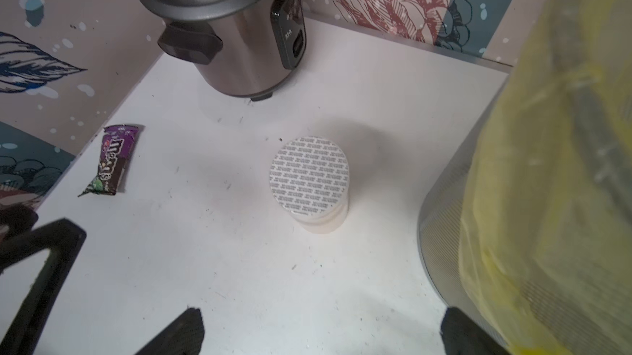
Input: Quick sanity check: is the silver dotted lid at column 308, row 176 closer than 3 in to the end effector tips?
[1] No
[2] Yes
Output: 1
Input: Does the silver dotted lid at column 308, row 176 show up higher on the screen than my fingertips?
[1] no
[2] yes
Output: 2
